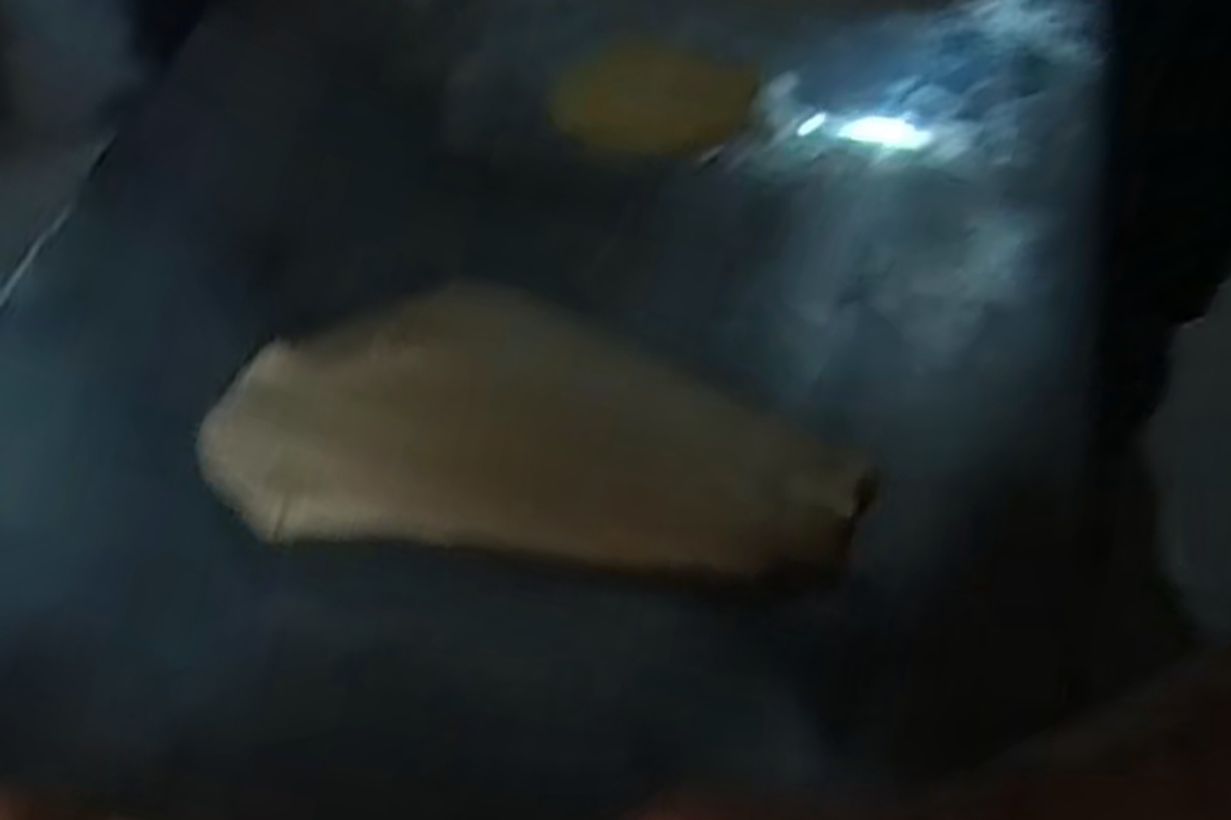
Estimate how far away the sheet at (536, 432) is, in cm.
69.9
